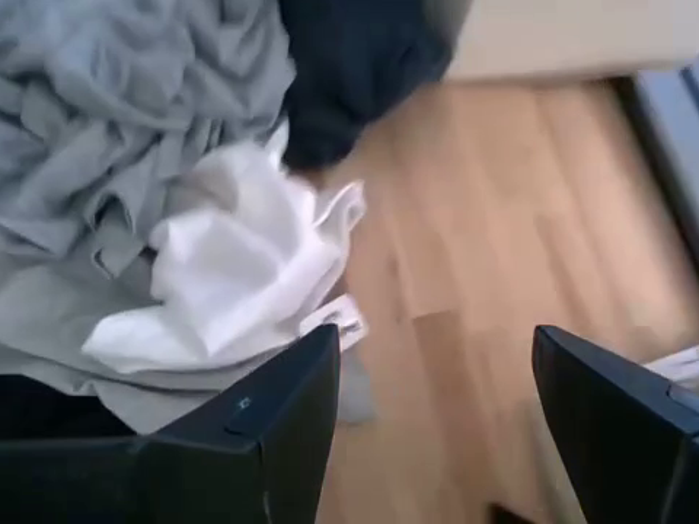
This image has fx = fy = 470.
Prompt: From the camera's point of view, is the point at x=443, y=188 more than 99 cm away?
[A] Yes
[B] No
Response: [B]

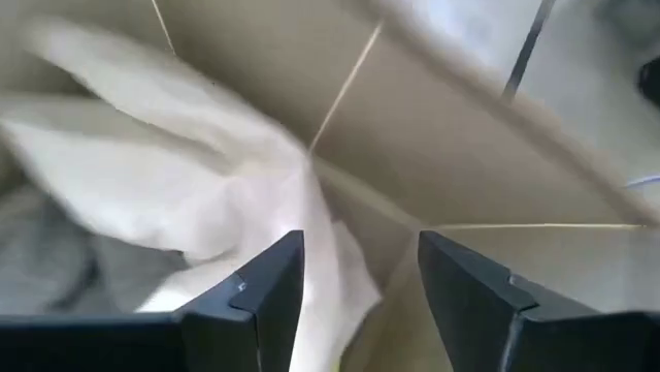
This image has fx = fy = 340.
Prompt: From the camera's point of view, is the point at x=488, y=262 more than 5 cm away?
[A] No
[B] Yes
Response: [B]

